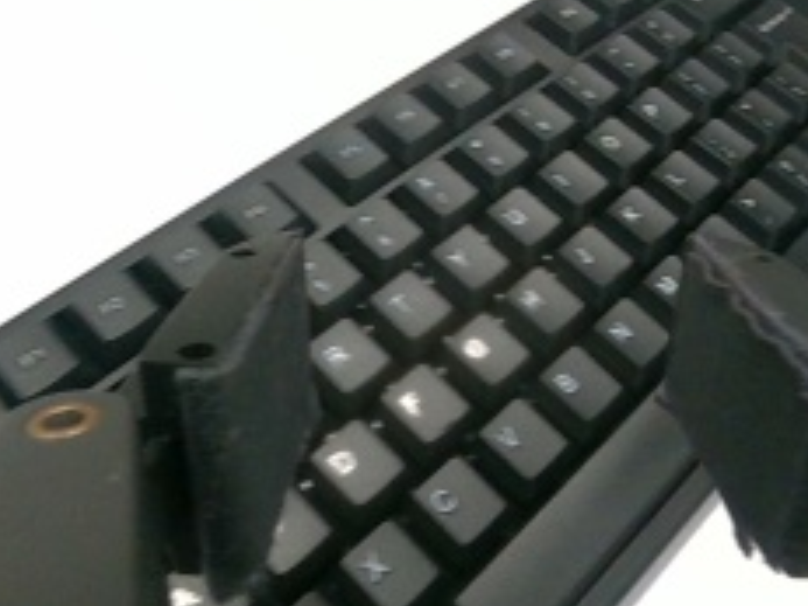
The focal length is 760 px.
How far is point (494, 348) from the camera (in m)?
0.17
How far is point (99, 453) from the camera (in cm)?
7.1
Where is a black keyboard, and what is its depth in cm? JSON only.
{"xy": [771, 92], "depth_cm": 21.5}
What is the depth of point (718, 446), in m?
0.10
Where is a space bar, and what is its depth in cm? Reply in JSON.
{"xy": [519, 597], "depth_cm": 14.1}
